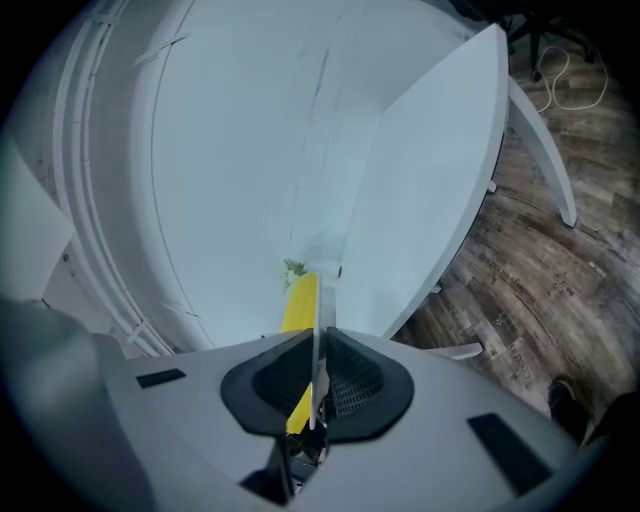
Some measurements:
* **distance from camera to the point at [252, 146] (inches):** 24.4
* **distance from camera to the point at [288, 141] (inches):** 23.8
* **distance from camera to the point at [228, 338] (inches):** 66.6
* **distance from camera to the point at [370, 291] (inches):** 15.7
* **distance from camera to the point at [352, 200] (inches):** 29.0
* **distance from camera to the point at [428, 212] (inches):** 8.8
